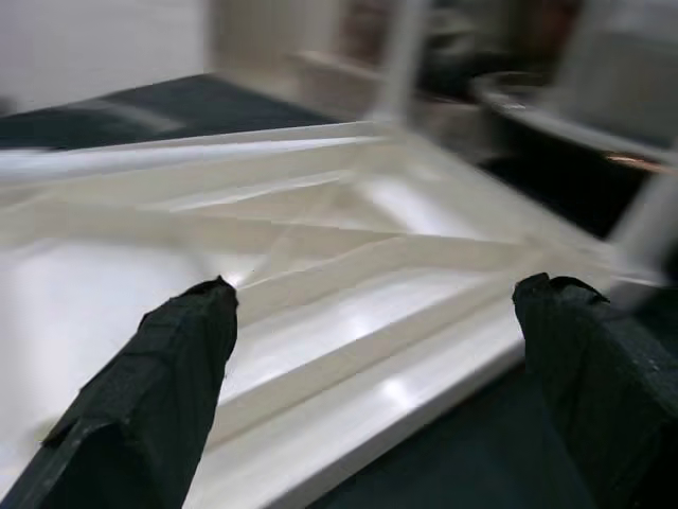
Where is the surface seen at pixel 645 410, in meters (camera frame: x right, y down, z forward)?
(0.044, 0.023, 0.061)

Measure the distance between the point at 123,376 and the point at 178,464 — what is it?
0.74 inches

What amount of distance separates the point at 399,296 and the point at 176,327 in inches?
7.97

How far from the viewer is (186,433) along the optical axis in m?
0.07

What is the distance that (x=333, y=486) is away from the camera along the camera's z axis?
0.619 feet

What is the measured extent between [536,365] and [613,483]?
28mm

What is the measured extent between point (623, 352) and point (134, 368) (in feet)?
0.25

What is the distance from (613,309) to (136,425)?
0.269 feet

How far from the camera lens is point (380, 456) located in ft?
0.66

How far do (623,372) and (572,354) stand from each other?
1.3 cm

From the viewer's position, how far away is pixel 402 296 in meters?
0.27

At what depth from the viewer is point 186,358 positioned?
0.07m

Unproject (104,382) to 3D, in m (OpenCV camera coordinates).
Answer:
(-0.035, 0.020, 0.064)

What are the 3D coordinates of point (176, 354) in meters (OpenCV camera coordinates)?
(-0.027, 0.017, 0.070)

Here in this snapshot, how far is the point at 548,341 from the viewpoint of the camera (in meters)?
0.09

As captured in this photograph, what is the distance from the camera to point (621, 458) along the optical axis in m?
0.07

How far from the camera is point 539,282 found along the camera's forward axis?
98mm

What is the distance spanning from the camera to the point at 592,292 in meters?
0.09
